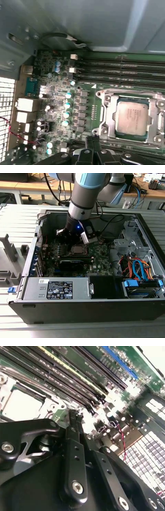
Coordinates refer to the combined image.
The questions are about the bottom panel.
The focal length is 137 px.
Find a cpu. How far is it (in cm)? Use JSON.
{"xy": [23, 404], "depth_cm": 17.1}
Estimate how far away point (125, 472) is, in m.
0.098
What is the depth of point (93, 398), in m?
0.184
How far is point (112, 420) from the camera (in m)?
0.211
